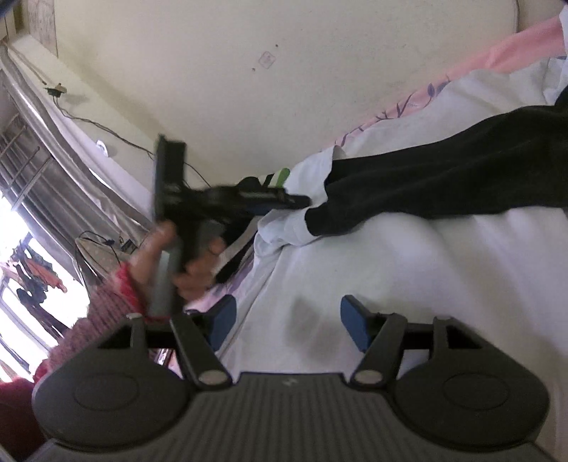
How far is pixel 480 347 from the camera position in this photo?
6.1 cm

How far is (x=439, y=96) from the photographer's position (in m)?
0.271

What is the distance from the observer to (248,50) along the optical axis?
369mm

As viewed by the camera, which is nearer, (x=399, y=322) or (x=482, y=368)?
(x=482, y=368)

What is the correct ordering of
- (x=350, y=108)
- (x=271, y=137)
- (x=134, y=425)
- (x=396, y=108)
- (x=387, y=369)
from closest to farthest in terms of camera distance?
1. (x=134, y=425)
2. (x=387, y=369)
3. (x=396, y=108)
4. (x=350, y=108)
5. (x=271, y=137)

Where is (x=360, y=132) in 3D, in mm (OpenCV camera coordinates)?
(114, -179, 410)

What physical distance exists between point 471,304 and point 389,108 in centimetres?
35.5

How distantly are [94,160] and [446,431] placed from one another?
3.891 ft

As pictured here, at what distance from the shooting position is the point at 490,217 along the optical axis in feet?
0.392

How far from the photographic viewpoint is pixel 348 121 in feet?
1.373

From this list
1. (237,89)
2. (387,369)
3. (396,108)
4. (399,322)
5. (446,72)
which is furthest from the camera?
(237,89)

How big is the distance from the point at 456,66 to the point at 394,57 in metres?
0.088

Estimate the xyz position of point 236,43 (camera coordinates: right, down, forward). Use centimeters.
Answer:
(-9.9, -34.5, 36.3)

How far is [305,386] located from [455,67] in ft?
1.270

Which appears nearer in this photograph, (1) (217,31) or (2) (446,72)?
(2) (446,72)

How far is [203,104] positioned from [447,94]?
503mm

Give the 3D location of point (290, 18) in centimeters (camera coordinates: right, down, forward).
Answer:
(-0.3, -32.7, 29.0)

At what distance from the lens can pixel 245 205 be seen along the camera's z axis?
0.750ft

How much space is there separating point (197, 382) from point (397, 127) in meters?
0.366

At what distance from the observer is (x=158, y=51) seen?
1.404 feet

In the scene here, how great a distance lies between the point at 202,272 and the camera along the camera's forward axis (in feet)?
0.759

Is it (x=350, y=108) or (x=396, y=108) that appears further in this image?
(x=350, y=108)

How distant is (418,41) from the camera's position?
0.793 ft
